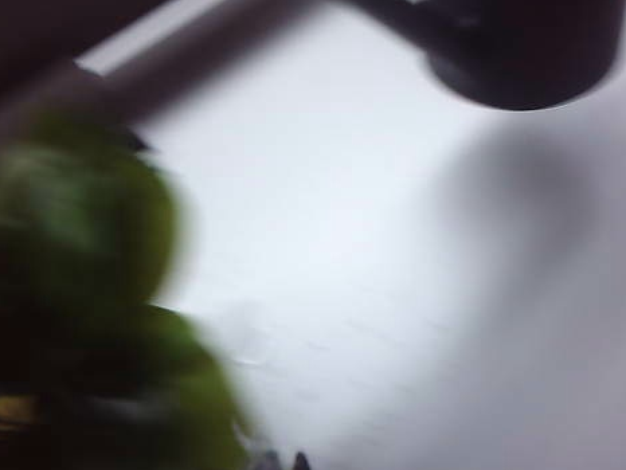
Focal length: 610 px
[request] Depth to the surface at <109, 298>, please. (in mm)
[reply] Around 207 mm
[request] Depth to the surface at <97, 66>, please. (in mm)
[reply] Around 621 mm
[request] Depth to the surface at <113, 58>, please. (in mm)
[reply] Around 630 mm
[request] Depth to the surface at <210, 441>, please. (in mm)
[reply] Around 206 mm
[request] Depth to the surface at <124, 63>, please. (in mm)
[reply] Around 637 mm
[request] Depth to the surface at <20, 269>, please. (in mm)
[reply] Around 214 mm
